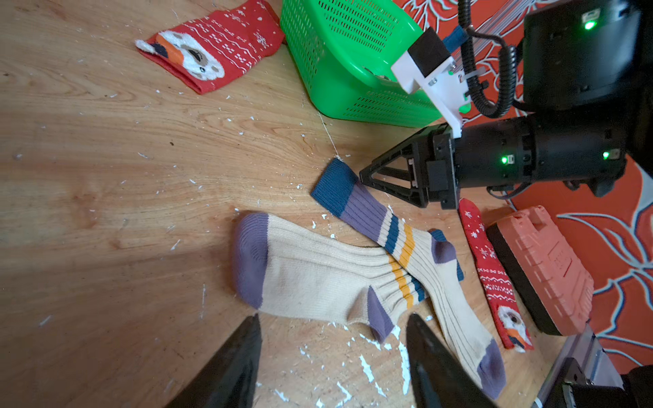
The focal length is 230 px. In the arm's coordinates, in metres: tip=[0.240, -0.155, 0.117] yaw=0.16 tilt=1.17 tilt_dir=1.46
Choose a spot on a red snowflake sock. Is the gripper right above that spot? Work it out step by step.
Red snowflake sock: at (497, 286)
Where the gripper would land: (256, 345)
Offset right in the image ~ 0.375 m
Offset up in the image ~ 0.089 m
Image right, in the arm's axes = (cos(yaw), sin(yaw)) = (cos(0.16), sin(0.16)) = (0.987, 0.159)
Image up, in the arm's axes = (-sin(yaw), cos(yaw)) = (-0.159, 0.987)
Move = offset right * image right + offset up * image up = 0.375 * (0.987, 0.159) + 0.089 * (-0.159, 0.987) = (0.356, 0.147) m
New position = tip + move = (0.240, -0.155) + (0.356, 0.147) = (0.596, -0.008) m
Distance to move = sqrt(0.356**2 + 0.147**2) = 0.385 m
Lined up (within 0.02 m)? 0.385 >= 0.02, so no
